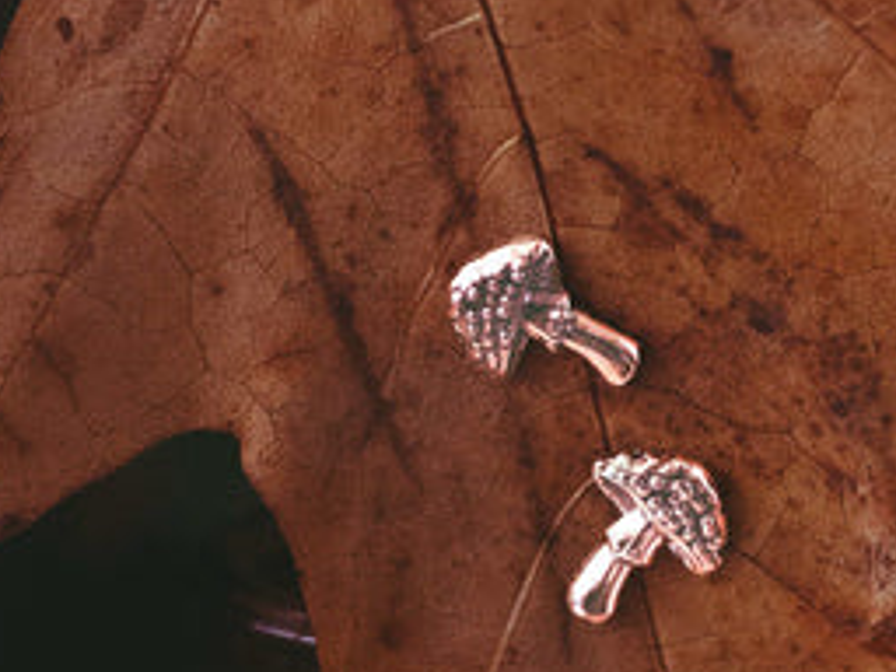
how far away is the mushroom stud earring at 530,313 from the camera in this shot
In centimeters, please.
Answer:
27.6 centimeters
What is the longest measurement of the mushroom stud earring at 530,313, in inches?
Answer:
0.4 inches
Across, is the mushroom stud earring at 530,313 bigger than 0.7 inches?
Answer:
no
